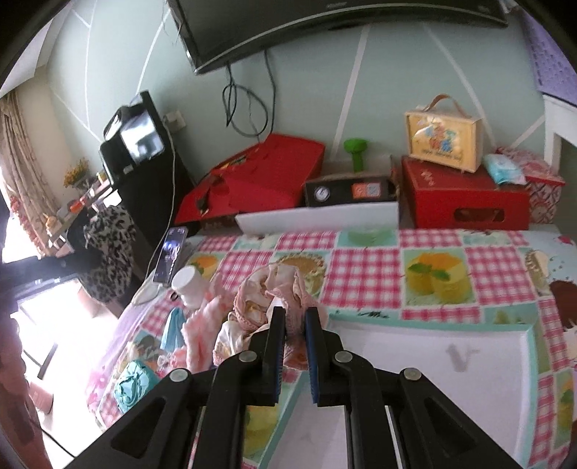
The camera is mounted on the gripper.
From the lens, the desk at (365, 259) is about 14.4 inches away.
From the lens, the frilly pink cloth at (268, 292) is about 5.4 inches away.
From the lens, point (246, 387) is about 2.4 inches away.
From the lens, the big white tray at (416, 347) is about 8.5 inches away.
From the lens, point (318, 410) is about 7.7 inches away.
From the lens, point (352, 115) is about 23.9 inches away.
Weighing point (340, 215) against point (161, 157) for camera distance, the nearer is point (340, 215).
